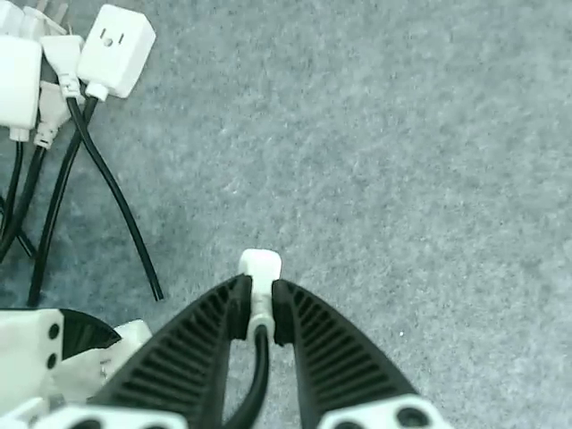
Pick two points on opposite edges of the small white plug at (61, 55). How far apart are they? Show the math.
True size ≈ 2.8 cm
Opposite edges: (61, 36), (61, 89)
Apparent size = 89 − 36 = 53 px
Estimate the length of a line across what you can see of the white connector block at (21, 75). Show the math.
True size ≈ 5.2 cm
Opposite edges: (21, 38), (21, 140)
Apparent size = 140 − 38 = 102 px
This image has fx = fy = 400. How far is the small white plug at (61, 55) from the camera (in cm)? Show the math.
Depth = focal length × true size / apparent size = 400 × 2.8 / 53 = 21.1 cm
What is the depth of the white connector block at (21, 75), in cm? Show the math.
Depth = focal length × true size / apparent size = 400 × 5.2 / 102 = 20.4 cm
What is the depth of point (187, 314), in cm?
10.5
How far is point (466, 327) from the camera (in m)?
0.210
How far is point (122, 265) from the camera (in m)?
0.214
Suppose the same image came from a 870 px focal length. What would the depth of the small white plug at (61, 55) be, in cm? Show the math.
Depth = focal length × true size / apparent size = 870 × 2.8 / 53 = 46.0 cm
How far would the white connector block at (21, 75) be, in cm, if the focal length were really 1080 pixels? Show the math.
Depth = focal length × true size / apparent size = 1080 × 5.2 / 102 = 55.1 cm
